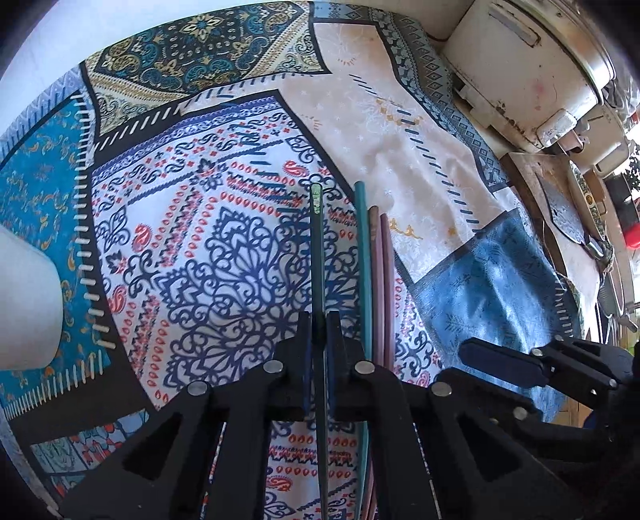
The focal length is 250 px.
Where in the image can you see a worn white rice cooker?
(521,68)

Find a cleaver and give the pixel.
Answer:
(563, 211)

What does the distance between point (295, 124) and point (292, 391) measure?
0.18 metres

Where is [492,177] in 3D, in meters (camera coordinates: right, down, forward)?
(0.192, -0.089, 0.214)

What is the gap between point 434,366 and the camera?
139mm

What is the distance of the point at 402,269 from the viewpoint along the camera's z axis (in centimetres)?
15.1

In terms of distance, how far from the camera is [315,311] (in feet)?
0.40

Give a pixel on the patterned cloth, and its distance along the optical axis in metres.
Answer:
(200, 248), 0.128 metres

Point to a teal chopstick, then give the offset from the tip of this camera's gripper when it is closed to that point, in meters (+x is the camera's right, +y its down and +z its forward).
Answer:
(363, 260), offset (0.025, -0.033, 0.007)

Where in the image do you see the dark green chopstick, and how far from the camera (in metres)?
(317, 248), 0.134 metres

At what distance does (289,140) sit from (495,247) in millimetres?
199

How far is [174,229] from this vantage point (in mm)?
126

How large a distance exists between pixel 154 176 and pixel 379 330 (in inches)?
6.73

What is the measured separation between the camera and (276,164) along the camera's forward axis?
156 mm

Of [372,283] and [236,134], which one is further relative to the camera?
[236,134]

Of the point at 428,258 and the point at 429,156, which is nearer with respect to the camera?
the point at 428,258

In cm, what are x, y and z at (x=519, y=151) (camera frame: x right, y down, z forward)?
(31.0, -16.6, 26.2)

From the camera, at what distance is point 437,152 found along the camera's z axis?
20.4 cm

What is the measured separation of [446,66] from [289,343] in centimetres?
38.4

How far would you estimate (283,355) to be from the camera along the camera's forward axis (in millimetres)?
88

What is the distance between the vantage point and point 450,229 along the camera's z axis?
172mm

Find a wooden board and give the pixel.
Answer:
(533, 180)

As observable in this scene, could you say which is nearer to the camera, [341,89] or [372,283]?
[372,283]
